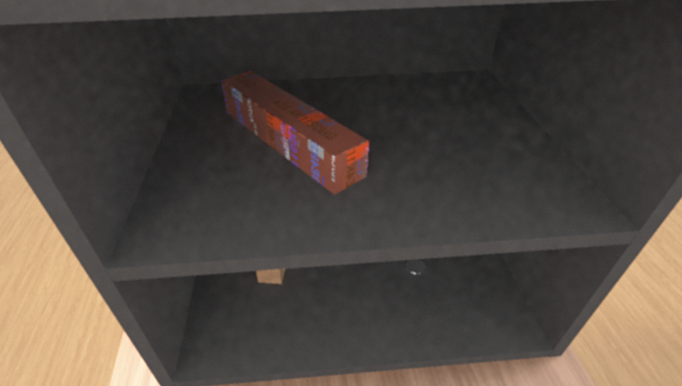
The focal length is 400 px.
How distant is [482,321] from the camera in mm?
466

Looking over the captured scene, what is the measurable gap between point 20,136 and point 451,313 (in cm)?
43.7

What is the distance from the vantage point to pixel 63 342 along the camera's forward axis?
1413 mm

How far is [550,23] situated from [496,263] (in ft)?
0.950

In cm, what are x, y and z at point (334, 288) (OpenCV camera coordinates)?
(-0.9, 12.0, 49.7)

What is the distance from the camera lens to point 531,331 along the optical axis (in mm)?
457

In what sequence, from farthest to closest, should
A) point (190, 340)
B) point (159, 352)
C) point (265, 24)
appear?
point (265, 24) → point (190, 340) → point (159, 352)

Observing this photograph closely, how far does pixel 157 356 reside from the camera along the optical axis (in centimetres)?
36.8

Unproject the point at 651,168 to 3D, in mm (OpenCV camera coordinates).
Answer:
(230, -18, 306)

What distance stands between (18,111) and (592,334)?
1.766 m

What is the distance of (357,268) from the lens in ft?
1.710

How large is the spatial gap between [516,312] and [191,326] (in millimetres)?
381

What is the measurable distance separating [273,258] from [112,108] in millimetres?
176

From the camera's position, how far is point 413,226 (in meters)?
0.321

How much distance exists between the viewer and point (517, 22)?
0.471 m

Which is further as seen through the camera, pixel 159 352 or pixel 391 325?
pixel 391 325

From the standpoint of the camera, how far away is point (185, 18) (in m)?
0.461

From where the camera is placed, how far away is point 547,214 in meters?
0.334

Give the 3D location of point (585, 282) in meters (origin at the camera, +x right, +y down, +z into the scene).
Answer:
(0.229, 0.085, 0.383)

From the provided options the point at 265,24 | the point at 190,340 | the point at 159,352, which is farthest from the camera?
the point at 265,24

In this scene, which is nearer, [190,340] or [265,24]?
[190,340]

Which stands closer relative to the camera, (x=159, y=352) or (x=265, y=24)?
(x=159, y=352)

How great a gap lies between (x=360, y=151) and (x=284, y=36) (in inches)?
9.07
